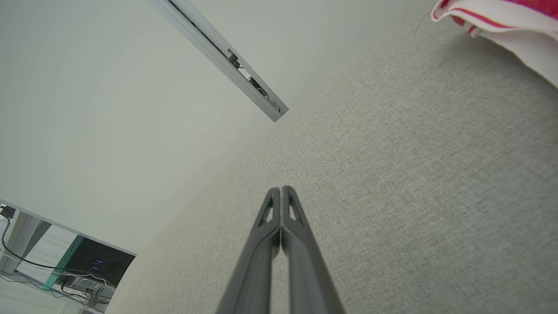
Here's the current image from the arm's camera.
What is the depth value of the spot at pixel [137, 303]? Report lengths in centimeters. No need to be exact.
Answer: 37cm
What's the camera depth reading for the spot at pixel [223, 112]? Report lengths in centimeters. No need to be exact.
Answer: 70cm
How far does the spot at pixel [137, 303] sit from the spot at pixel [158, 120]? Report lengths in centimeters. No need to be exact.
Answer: 53cm
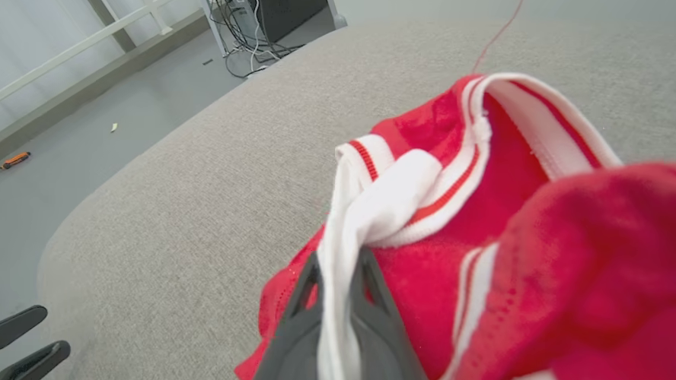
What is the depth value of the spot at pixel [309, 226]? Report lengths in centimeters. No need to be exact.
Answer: 22cm
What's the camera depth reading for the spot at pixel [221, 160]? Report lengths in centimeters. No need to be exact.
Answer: 33cm
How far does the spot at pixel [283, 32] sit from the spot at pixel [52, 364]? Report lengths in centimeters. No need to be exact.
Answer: 185cm
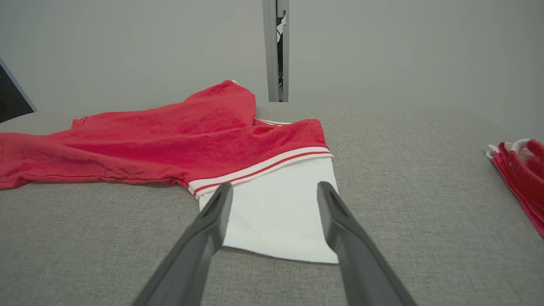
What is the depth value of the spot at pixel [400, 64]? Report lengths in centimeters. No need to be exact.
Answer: 59cm
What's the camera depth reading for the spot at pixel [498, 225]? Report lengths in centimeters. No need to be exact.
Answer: 17cm
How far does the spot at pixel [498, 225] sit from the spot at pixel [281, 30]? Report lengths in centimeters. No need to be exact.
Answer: 63cm
